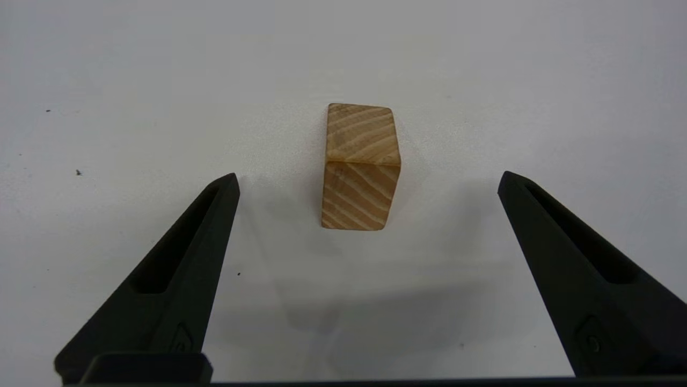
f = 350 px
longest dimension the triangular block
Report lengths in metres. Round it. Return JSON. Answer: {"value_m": 0.05}
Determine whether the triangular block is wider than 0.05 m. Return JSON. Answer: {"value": false}
